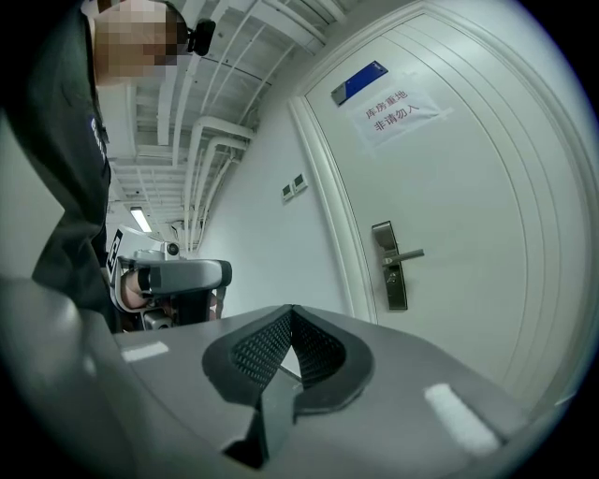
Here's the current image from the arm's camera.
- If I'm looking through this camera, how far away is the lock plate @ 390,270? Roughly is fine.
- around 45 centimeters
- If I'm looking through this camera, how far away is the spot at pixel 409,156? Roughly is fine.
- around 37 centimeters
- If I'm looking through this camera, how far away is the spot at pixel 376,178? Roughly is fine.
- around 47 centimeters
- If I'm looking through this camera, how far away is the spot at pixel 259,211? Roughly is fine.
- around 109 centimeters
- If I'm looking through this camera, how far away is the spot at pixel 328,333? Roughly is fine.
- around 7 centimeters
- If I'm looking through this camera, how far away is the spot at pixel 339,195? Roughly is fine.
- around 58 centimeters
